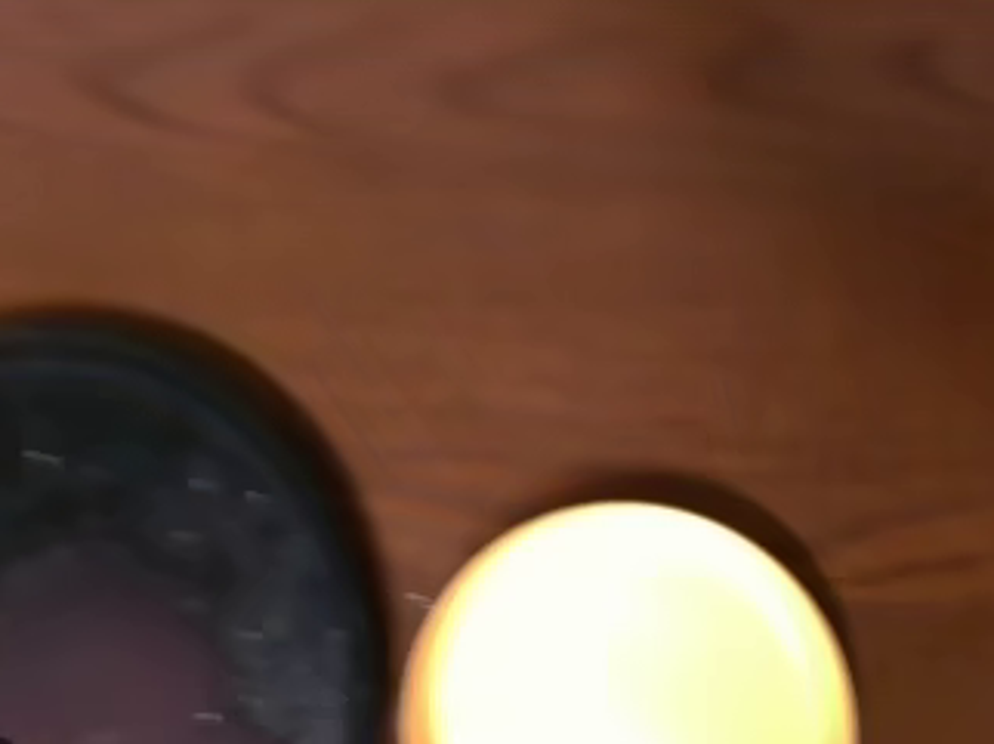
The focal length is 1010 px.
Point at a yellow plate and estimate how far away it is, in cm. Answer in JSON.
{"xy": [628, 714], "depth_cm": 44.2}
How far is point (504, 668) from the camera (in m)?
0.450
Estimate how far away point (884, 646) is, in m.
0.446
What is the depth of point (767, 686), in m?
0.437
